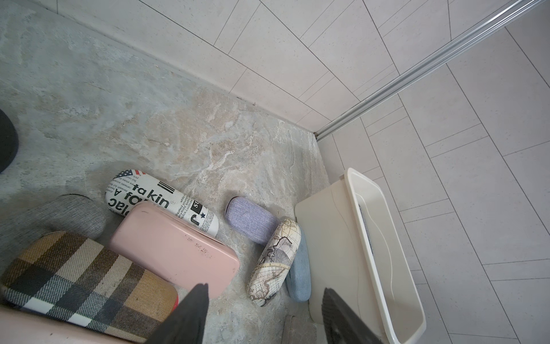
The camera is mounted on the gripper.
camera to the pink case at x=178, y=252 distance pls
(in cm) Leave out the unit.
25

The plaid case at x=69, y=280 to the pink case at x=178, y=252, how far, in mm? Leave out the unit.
100

